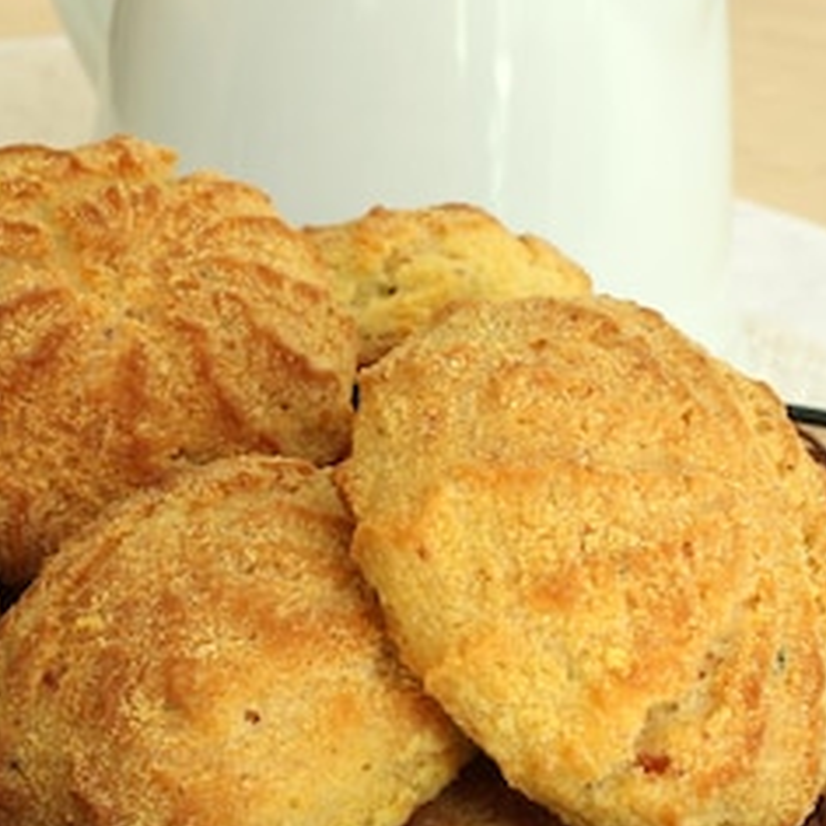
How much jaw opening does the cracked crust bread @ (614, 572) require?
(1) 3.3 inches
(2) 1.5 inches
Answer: 1
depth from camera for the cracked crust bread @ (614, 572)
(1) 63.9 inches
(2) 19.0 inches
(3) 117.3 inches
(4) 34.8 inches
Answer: 2
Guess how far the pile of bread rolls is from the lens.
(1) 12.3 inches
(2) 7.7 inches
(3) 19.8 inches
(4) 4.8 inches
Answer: 3
